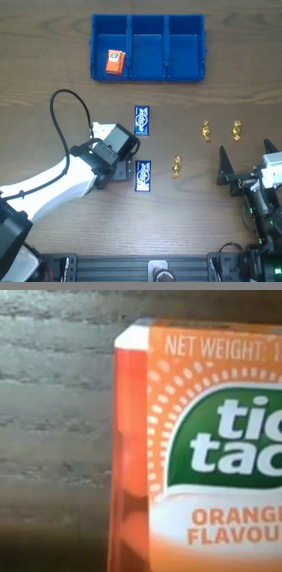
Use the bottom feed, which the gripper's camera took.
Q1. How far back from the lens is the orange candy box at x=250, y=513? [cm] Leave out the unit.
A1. 7.7

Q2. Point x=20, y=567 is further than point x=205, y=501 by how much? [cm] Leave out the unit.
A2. 2.6

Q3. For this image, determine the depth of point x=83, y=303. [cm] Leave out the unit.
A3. 9.1

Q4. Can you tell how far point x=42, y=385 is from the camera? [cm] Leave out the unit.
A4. 9.4

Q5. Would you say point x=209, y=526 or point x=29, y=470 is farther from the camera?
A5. point x=29, y=470

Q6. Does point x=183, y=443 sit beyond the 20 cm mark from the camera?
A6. no

